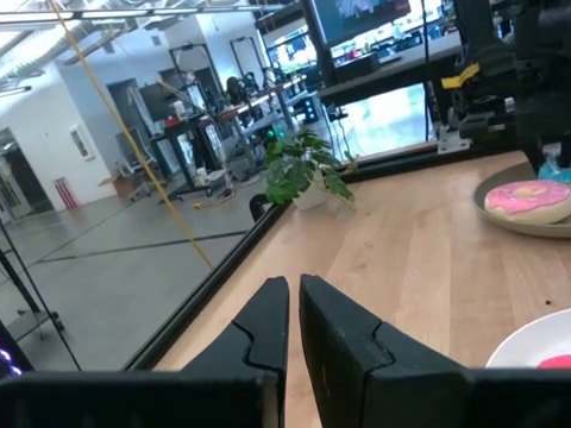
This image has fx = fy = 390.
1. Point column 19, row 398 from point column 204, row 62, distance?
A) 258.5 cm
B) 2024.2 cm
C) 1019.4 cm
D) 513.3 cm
D) 513.3 cm
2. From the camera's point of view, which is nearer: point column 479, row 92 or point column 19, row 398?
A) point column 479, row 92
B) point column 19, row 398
B) point column 19, row 398
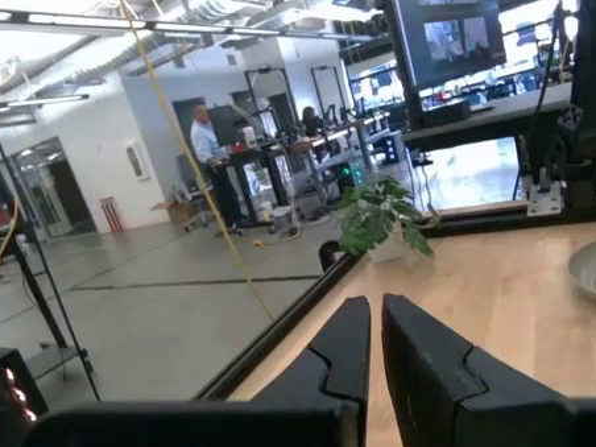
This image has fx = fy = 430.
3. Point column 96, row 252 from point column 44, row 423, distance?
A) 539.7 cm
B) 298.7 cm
A) 539.7 cm
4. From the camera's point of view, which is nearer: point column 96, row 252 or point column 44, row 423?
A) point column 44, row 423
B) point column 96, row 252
A) point column 44, row 423
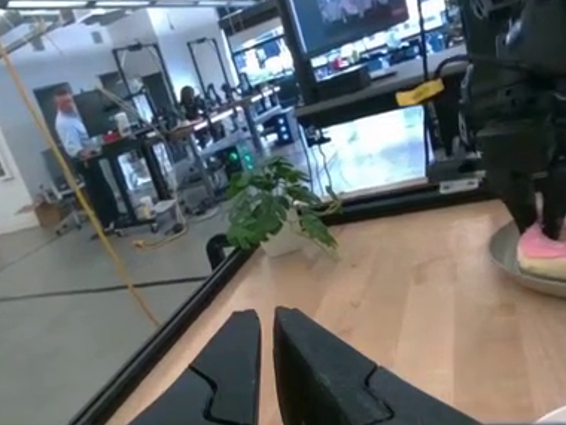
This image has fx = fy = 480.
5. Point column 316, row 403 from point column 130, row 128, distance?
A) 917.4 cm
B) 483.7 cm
B) 483.7 cm
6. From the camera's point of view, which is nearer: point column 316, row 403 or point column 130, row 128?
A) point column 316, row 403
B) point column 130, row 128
A) point column 316, row 403
